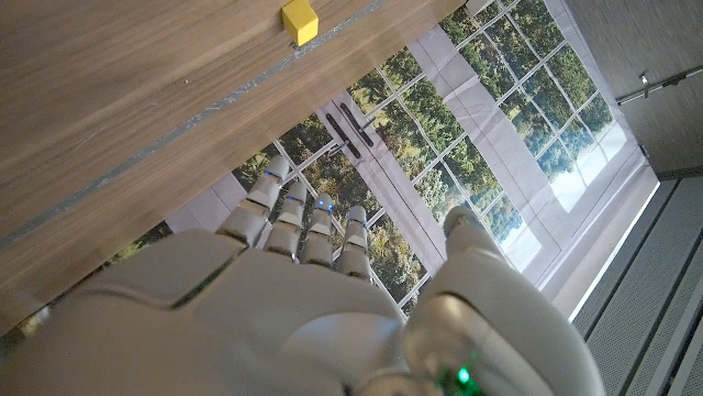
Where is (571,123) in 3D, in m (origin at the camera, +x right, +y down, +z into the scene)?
(0.723, -0.257, 0.818)

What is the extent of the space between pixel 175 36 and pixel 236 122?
0.600 ft

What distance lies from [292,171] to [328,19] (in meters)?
0.313

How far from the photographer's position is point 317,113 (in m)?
0.589

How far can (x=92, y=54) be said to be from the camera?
15.5 centimetres

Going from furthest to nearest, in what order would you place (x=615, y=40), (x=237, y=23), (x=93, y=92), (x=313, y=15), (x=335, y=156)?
(x=615, y=40)
(x=335, y=156)
(x=313, y=15)
(x=237, y=23)
(x=93, y=92)

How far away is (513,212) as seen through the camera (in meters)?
0.720

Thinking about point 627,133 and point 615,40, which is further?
point 615,40

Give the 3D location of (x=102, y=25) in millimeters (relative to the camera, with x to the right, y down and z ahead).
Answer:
(-152, -100, 146)

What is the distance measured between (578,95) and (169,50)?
3.759ft

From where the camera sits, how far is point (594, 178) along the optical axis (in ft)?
2.702

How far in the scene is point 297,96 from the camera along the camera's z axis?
436 mm

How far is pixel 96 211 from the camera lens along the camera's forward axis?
11.75 inches

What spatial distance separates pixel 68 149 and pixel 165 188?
0.187 m

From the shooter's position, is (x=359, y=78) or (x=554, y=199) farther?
(x=554, y=199)

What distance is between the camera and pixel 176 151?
1.023 feet

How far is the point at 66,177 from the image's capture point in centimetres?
22.2
